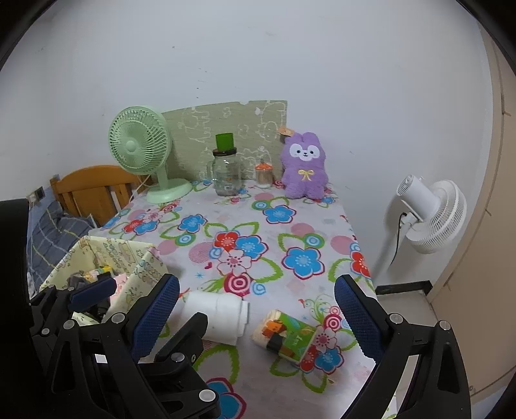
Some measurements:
how wide would u say the purple plush rabbit is
12.1 cm.
What's the depth to the purple plush rabbit?
53.9 cm.
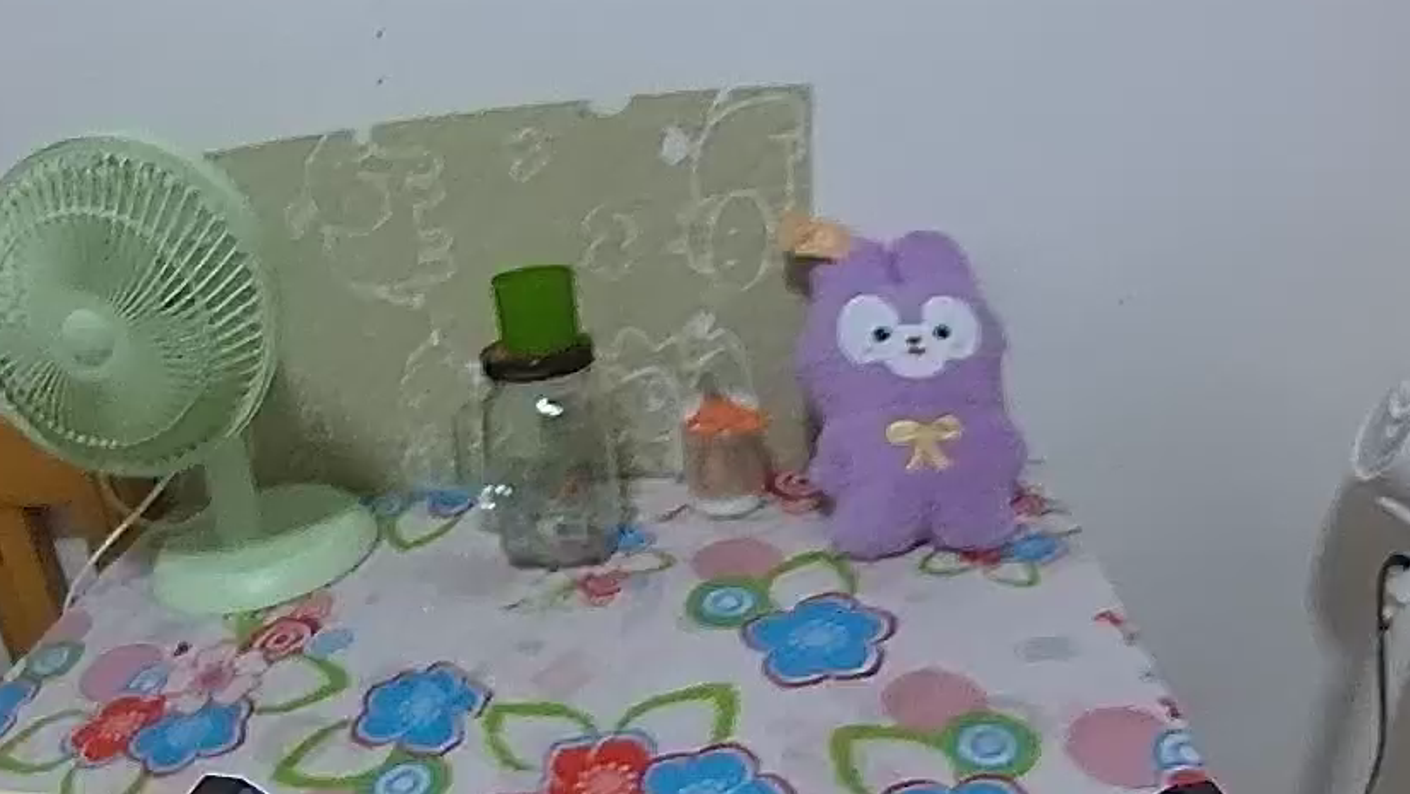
What's the depth to the purple plush rabbit?
64.0 cm.
